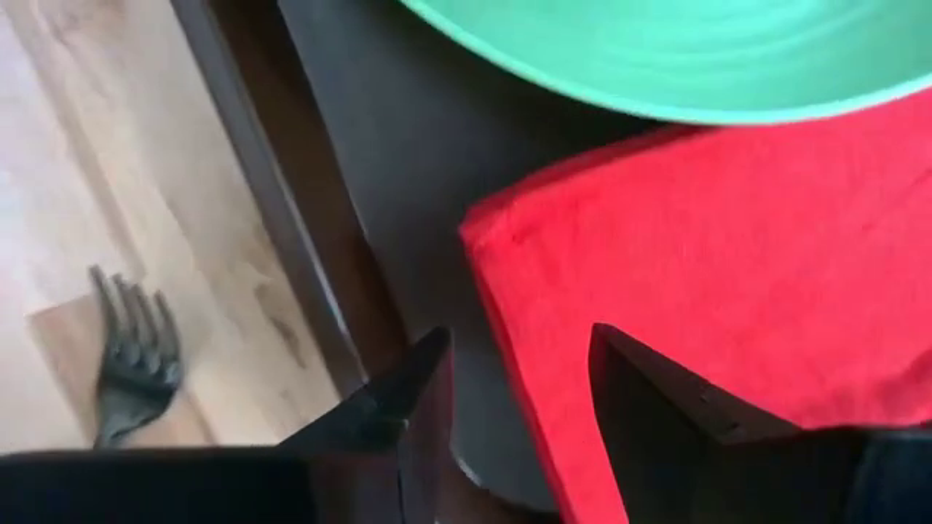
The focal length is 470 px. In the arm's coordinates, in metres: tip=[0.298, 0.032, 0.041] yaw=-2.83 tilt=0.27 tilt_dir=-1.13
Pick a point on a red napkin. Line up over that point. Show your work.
Red napkin: pixel (733, 240)
Going straight down, the gripper lands at: (514, 322)
Error right in the image ≈ 0.064 m
Error up in the image ≈ 0.023 m
Image right, in the arm's axes = (cos(yaw), sin(yaw)) = (cos(-2.83), sin(-2.83)) = (-0.952, -0.307)
Image up, in the arm's axes = (-sin(yaw), cos(yaw)) = (0.307, -0.952)
Move = error right × image right + error up × image up = 0.064 × (-0.952, -0.307) + 0.023 × (0.307, -0.952) = (-0.054, -0.042) m
Goal = tip + move = (0.298, 0.032) + (-0.054, -0.042) = (0.244, -0.010) m
Length of the move = √((-0.054)² + (-0.042)²) = 0.068 m
Lined up to begin with (within 0.02 m)? 0.068 ≥ 0.02, so no
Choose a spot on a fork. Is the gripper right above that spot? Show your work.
Fork: pixel (140, 363)
Going straight down, the gripper lands at: (514, 322)
Error right in the image ≈ -0.130 m
Error up in the image ≈ -0.022 m
Image right, in the arm's axes = (cos(yaw), sin(yaw)) = (cos(-2.83), sin(-2.83)) = (-0.952, -0.307)
Image up, in the arm's axes = (-sin(yaw), cos(yaw)) = (0.307, -0.952)
Move = error right × image right + error up × image up = -0.130 × (-0.952, -0.307) + (-0.022) × (0.307, -0.952) = (0.117, 0.061) m
Goal = tip + move = (0.298, 0.032) + (0.117, 0.061) = (0.415, 0.093) m
Length of the move = √(0.117² + 0.061²) = 0.132 m
Lined up (within 0.02 m)? 0.132 ≥ 0.02, so no
